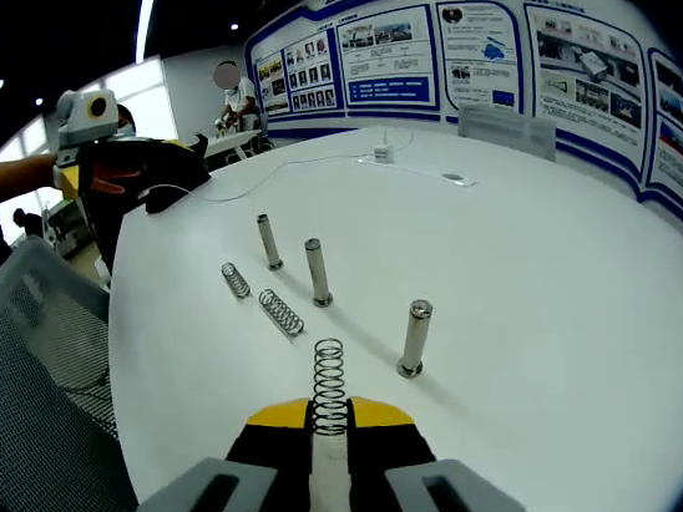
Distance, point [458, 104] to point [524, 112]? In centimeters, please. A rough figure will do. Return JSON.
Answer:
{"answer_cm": 59}
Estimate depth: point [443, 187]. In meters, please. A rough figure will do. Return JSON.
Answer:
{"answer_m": 0.42}
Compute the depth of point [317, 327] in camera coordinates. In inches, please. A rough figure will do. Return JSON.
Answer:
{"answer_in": 8}
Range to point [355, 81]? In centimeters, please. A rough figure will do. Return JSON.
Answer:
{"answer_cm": 243}
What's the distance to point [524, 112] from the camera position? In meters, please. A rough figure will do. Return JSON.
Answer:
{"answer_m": 1.39}
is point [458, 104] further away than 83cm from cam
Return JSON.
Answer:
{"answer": true}
